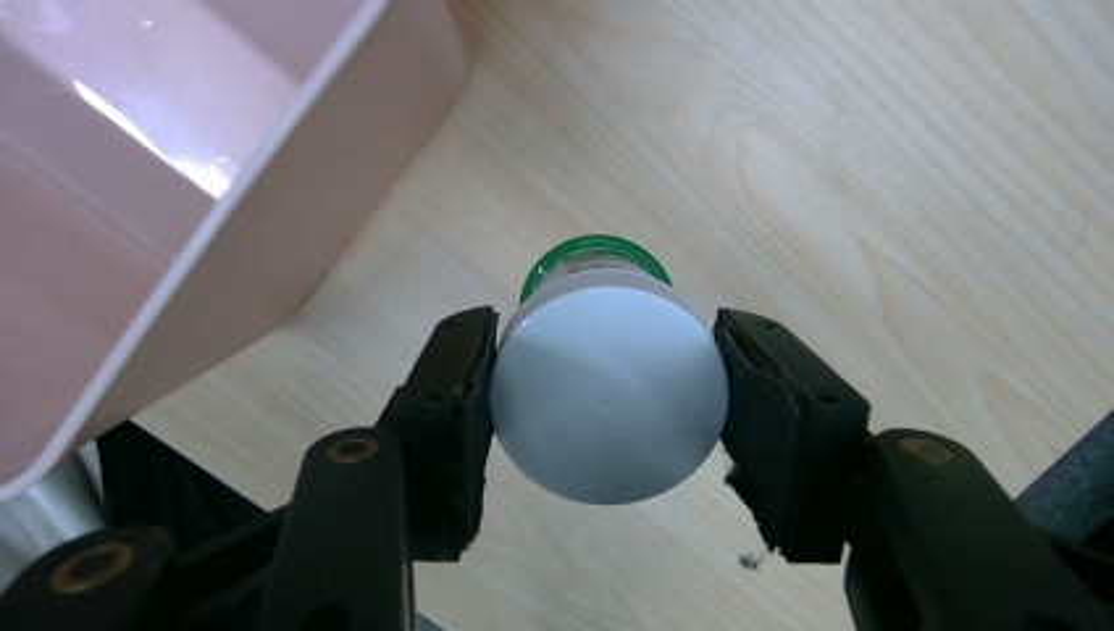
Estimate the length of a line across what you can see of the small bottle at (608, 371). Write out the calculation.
Real size: about 3.6 cm
Edges: (506, 447), (690, 311)
Size in pixels = sqrt((690 - 506)^2 + (447 - 311)^2) = 229 px
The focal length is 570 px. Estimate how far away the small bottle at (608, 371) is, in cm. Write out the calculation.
Depth = focal length * real size / size in pixels = 570 * 3.6 / 229 = 9.0 cm
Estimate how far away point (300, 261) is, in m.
0.180
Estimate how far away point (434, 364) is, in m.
0.081
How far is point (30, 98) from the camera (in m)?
0.213
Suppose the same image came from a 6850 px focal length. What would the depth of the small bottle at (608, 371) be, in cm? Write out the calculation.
Depth = focal length * real size / size in pixels = 6850 * 3.6 / 229 = 107.7 cm
